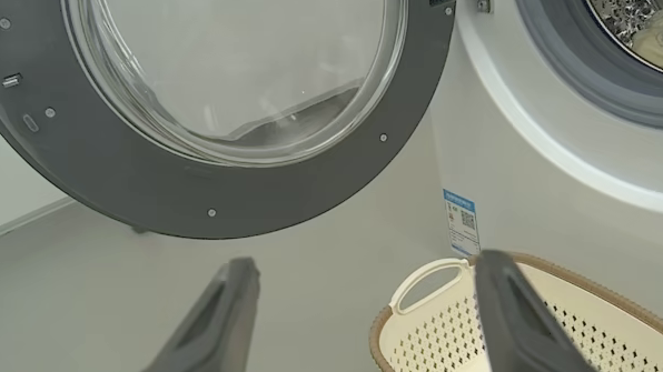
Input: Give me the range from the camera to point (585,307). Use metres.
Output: 0.538 metres
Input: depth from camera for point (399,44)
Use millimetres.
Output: 526 millimetres
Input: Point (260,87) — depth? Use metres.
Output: 0.483 metres
